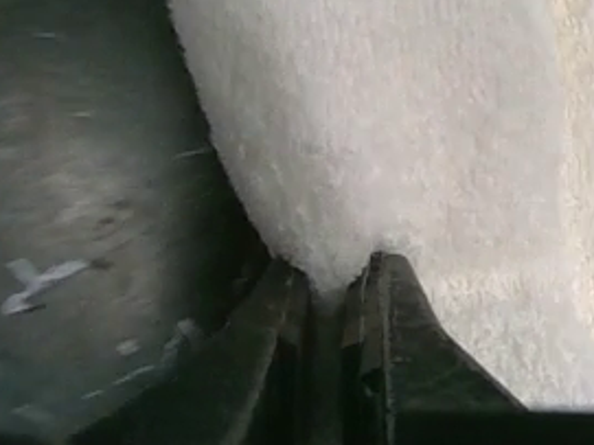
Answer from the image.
[request] How much distance separates the camera from pixel (x=290, y=137)?
(1) 33 centimetres (2) 70 centimetres (3) 16 centimetres
[reply] (3)
[request] Determine whether pixel (x=64, y=104) is positioned farther from the camera than pixel (x=369, y=380).
(1) No (2) Yes
[reply] (2)
[request] Estimate depth: pixel (x=310, y=18).
(1) 28 centimetres (2) 15 centimetres
[reply] (2)
